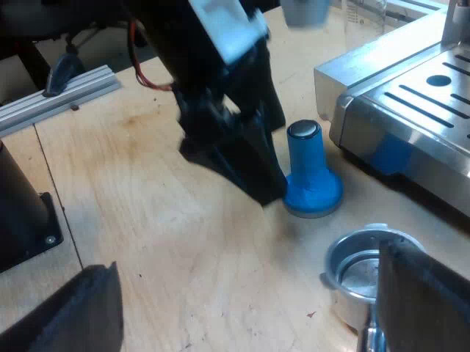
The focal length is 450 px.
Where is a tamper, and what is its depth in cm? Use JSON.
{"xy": [312, 172], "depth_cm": 33.8}
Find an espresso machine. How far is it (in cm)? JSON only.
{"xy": [411, 103], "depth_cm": 34.6}
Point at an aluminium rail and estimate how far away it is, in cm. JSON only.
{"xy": [88, 86], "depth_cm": 57.2}
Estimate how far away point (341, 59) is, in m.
0.43
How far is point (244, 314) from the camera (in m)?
0.30
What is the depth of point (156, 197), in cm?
41.0
